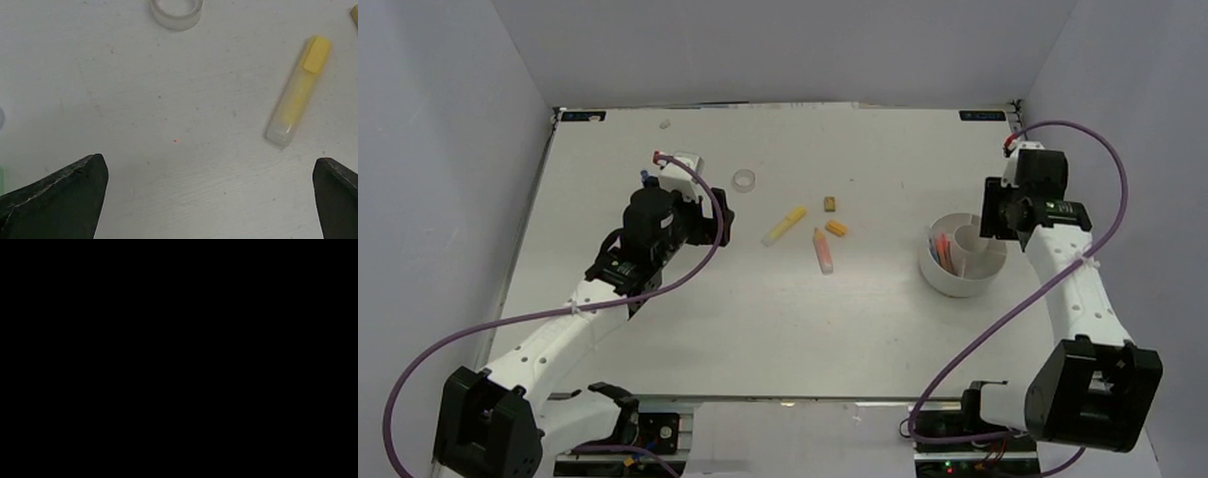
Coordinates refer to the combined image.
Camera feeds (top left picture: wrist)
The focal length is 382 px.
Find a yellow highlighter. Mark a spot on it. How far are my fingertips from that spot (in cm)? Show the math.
Where the fingertips would meet: pixel (208, 165), depth ~ 14.9 cm
Yellow highlighter: pixel (297, 90), depth ~ 35.0 cm
Forward = object depth - fingertip depth = 35.0 - 14.9 = 20.1 cm
Right of the fingertips ~ 7.5 cm
Down from the fingertips ~ -4.6 cm
Total distance = sqrt(forward**2 + right**2 + down**2) = sqrt(20.1**2 + 7.5**2 + (-4.6)**2) = 21.9 cm
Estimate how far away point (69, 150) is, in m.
0.321
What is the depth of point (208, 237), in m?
0.312
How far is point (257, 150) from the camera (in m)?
0.341
